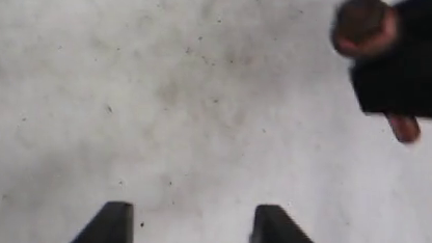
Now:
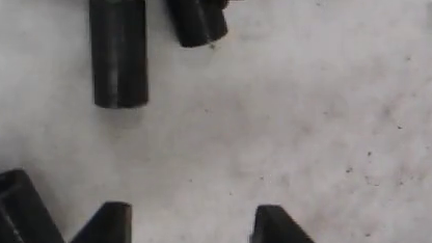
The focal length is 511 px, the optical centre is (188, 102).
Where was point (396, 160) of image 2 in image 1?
[224, 45]
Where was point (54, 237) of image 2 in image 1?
out of view
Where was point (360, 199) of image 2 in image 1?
[204, 74]
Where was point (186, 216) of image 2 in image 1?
[62, 74]
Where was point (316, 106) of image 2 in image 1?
out of view
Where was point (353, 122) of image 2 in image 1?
[182, 13]
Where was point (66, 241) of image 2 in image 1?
out of view
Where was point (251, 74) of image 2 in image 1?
out of view
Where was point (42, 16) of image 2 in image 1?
out of view
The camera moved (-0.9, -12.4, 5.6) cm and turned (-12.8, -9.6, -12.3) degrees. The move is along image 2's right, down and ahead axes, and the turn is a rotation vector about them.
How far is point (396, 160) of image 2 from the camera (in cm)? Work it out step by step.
In image 1: (224, 45)
Lens distortion: small
Without the rotation = (224, 45) rotated by (12.8, 9.6, 12.3) degrees = (341, -59)
Shift in y = -59 - 160 = -219 px
Pixels from centre = -59 - 102 = -161 px
Depth = (focal length × move down - pixels from centre × move ahead) / shift = (511 × (-12.4) - (-161) × 5.6) / (-219) = (-6336.4 - (-901.6)) / (-219) = -5434.8 / (-219) = 24.8 cm
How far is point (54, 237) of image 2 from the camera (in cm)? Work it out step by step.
In image 1: out of view, so can't triangulate
Depth by eye ≈ 16.3 cm
